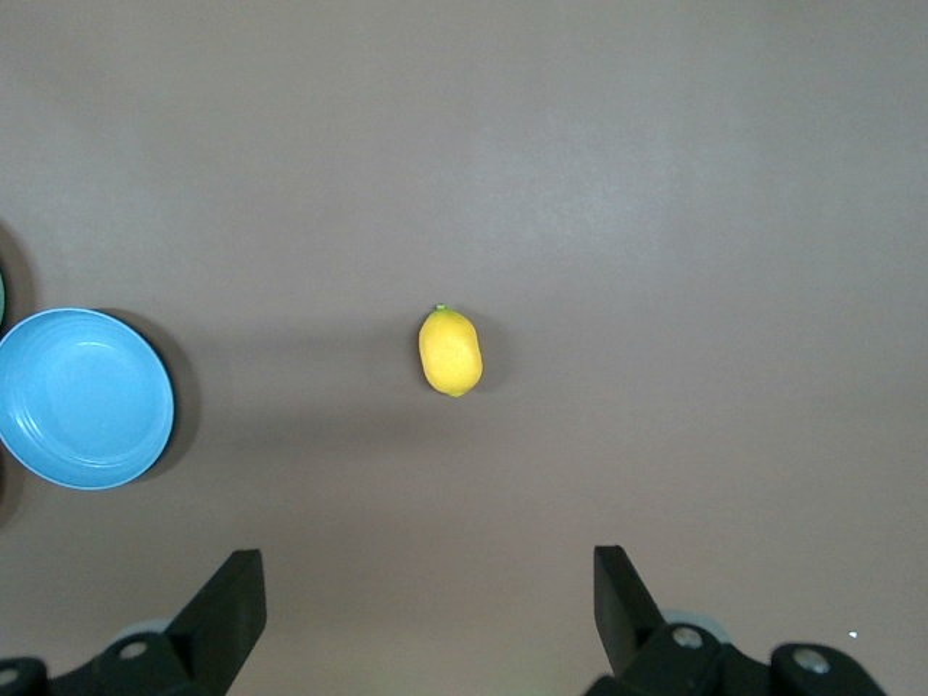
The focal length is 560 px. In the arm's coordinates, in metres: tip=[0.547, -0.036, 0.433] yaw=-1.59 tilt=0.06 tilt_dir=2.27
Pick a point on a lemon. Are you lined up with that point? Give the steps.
Lemon: pixel (450, 348)
Where the gripper would land: (469, 351)
Offset right in the picture ≈ -0.018 m
Offset up in the picture ≈ 0.004 m
Picture right, in the arm's axes = (cos(yaw), sin(yaw)) = (cos(-1.59), sin(-1.59)) = (-0.019, -1.000)
Picture up, in the arm's axes = (-sin(yaw), cos(yaw)) = (1.000, -0.019)
Move = offset right * picture right + offset up * picture up = -0.018 * (-0.019, -1.000) + 0.004 * (1.000, -0.019) = (0.004, 0.018) m
Target = tip + move = (0.547, -0.036) + (0.004, 0.018) = (0.551, -0.018) m
Length of the move = sqrt(0.004^2 + 0.018^2) = 0.018 m
Lined up (within 0.02 m)? 0.018 < 0.02, so yes
